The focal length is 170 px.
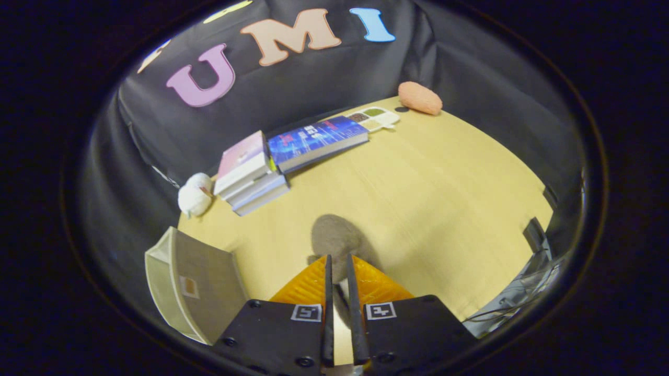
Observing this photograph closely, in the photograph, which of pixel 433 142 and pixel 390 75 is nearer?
pixel 433 142

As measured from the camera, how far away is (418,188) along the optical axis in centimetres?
32.1

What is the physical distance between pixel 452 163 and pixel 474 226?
7.24 inches

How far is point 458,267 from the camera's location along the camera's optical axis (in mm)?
202

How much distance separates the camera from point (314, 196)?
37.7cm

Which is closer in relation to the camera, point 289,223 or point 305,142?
point 289,223

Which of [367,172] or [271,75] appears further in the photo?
[271,75]

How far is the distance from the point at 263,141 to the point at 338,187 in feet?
0.970

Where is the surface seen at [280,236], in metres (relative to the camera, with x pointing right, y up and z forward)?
(-0.124, -0.100, 0.330)

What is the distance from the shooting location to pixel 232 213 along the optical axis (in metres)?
0.414

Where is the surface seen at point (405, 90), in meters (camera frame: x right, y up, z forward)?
(0.232, 0.426, 0.465)

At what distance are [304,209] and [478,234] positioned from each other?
352 mm

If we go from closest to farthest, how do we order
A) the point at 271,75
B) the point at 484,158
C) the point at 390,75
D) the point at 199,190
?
1. the point at 484,158
2. the point at 199,190
3. the point at 271,75
4. the point at 390,75

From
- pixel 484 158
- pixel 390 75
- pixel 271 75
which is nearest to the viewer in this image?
pixel 484 158

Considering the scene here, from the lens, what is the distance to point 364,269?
0.117 metres

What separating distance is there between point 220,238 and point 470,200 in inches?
23.59

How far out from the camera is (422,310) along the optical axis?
55 mm

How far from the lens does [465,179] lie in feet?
0.982

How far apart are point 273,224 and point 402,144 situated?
392 mm

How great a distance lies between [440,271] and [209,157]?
37.09 inches

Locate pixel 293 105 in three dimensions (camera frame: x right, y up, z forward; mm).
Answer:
(-200, 445, 628)

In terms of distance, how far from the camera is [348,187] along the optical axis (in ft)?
1.210

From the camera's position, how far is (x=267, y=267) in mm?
290
